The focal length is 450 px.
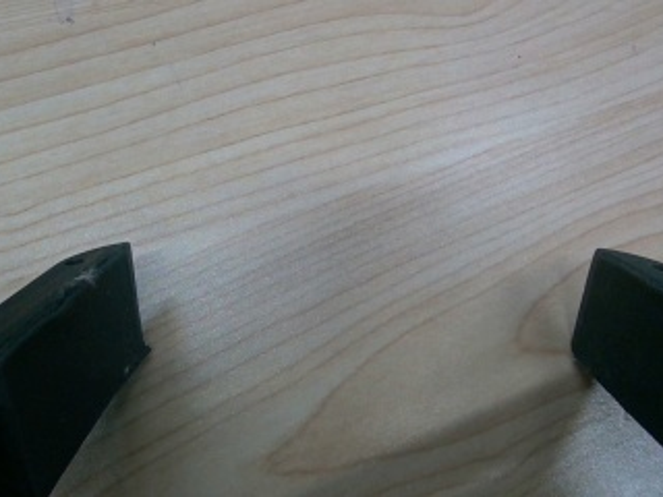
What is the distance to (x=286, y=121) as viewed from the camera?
4.85 inches

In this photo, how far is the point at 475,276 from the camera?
0.351 ft

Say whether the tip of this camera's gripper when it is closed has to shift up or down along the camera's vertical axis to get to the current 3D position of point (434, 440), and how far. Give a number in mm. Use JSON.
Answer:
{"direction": "down", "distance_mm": 32}

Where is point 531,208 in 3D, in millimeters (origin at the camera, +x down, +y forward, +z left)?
(-10, 115, -50)

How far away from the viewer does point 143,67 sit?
13.0 centimetres

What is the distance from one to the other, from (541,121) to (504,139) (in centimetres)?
1.3

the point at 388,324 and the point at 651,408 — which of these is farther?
the point at 388,324

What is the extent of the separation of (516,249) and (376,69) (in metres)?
0.065

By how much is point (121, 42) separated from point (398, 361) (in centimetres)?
12.2

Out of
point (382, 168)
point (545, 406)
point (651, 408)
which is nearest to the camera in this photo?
point (651, 408)

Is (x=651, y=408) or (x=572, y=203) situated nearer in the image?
(x=651, y=408)

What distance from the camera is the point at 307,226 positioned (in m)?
0.111

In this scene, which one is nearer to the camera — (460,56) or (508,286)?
(508,286)

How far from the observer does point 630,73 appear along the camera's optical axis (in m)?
0.134

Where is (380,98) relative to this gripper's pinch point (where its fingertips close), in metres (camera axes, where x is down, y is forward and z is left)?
(-0.050, 0.013, -0.008)

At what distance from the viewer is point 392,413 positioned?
0.094 metres

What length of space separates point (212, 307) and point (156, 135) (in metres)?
0.052

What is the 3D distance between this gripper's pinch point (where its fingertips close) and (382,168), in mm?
30

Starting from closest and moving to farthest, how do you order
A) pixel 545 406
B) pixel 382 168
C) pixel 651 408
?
pixel 651 408 → pixel 545 406 → pixel 382 168

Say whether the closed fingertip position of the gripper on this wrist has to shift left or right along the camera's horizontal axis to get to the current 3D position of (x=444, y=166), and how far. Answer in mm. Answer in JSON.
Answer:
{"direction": "right", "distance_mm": 24}

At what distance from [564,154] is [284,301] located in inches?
3.30

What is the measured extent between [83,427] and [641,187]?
136 millimetres

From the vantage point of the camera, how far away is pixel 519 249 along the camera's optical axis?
4.33 inches

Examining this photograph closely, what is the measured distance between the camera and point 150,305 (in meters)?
0.101

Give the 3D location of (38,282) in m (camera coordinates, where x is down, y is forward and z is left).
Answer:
(0.005, 0.070, 0.047)

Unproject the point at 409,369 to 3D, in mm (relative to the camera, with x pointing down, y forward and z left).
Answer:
(26, 98, -17)

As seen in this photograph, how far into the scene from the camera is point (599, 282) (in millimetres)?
82
